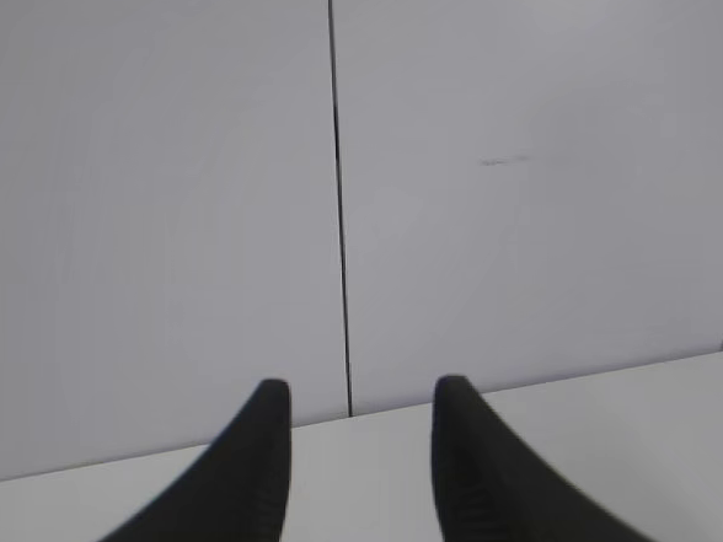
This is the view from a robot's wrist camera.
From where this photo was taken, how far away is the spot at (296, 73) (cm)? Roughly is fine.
43cm
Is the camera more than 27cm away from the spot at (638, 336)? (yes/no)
Yes
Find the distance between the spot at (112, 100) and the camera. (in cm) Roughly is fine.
41cm
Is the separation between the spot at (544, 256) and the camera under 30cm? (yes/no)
No
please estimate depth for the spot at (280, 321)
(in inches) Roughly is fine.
21in
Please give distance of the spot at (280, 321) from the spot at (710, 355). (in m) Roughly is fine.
0.40m
